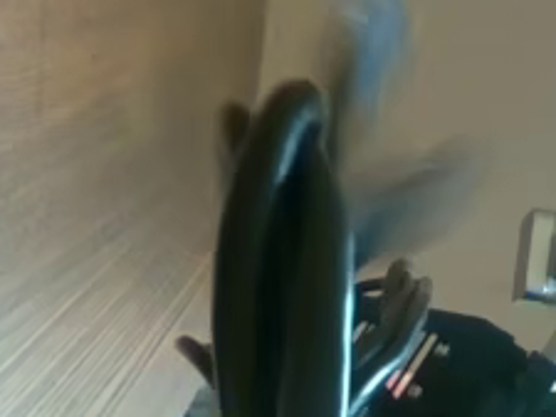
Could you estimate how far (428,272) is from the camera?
2.963 feet

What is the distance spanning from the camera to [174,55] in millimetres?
591

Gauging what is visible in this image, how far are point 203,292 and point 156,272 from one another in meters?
0.164

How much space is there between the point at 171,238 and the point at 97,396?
15.2 cm

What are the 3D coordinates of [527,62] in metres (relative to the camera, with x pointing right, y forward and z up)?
(0.252, 0.808, 0.147)

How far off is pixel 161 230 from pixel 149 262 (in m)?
0.029

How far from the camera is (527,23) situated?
795 millimetres

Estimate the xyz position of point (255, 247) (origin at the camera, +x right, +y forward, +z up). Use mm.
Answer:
(-2, 73, -4)

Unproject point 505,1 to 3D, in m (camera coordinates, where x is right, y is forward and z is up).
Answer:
(0.225, 0.793, 0.205)

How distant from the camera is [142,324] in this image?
0.634 meters

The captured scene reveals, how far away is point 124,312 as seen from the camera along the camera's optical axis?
588 millimetres

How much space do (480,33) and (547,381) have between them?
1.858 ft

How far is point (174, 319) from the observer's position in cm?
72.7

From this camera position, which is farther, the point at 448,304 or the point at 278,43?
the point at 448,304

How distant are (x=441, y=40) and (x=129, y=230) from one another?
0.414 m

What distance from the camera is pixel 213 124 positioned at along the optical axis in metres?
0.721

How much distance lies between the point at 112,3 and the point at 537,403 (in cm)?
32.0

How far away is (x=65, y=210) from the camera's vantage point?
462mm

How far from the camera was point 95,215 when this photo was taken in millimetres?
503
